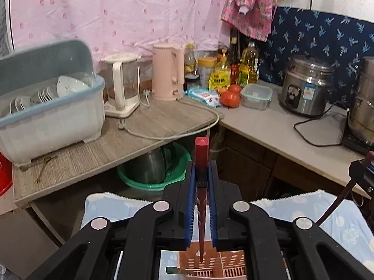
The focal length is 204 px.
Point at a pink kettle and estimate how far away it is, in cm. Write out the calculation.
Position in the image: (168, 71)
Edges: (168, 43), (168, 101)
Apparent span = 101 - 43 = 58 px
True span: about 25.3 cm
Depth = focal length * true span / apparent span = 204 * 25.3 / 58 = 89.0 cm
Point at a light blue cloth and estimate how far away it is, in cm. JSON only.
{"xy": [350, 226], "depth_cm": 35.8}
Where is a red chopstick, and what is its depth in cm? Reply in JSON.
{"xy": [202, 145], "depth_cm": 10.9}
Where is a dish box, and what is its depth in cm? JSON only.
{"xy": [45, 111], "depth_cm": 42.3}
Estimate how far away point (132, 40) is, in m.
0.82
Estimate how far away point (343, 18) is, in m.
0.79
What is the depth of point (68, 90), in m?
0.55
